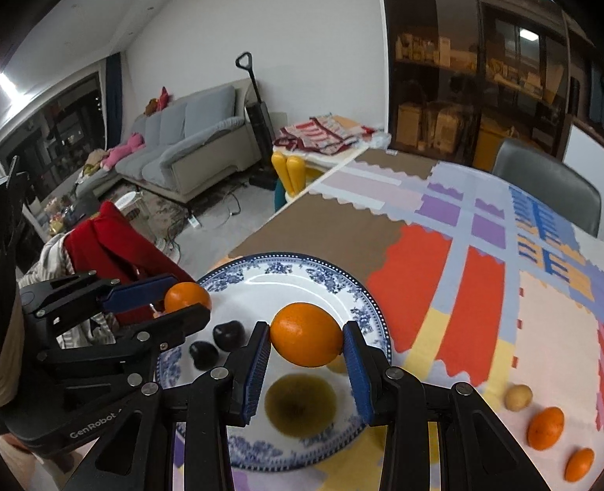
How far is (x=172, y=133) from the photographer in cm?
220.1

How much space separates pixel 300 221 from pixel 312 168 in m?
0.897

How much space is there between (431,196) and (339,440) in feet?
1.196

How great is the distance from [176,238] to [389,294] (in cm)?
166.5

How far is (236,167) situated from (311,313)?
6.478ft

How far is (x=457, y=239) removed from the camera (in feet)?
0.897

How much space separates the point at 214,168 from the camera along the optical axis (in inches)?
66.48

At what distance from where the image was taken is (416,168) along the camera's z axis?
43.0cm

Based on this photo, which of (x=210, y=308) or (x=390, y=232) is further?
(x=390, y=232)

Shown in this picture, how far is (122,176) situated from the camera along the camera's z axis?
8.620ft

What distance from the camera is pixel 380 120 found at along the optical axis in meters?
1.293

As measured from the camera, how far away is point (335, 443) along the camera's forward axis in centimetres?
12.3

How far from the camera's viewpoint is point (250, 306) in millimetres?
231

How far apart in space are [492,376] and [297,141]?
46.72 inches

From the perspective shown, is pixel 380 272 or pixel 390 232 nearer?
pixel 380 272

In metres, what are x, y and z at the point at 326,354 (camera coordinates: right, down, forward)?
(0.011, 0.049, 0.100)

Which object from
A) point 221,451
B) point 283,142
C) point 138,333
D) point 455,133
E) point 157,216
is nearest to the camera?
point 221,451

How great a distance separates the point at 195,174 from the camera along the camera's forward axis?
61.91 inches

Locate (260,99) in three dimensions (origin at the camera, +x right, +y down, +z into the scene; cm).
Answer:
(-31.1, -108.9, 153.6)

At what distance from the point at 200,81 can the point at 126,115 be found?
7.638 feet

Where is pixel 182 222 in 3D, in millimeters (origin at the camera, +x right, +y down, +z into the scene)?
(-931, -195, 1715)

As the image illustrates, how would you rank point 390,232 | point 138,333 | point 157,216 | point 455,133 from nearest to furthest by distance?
point 138,333, point 390,232, point 455,133, point 157,216
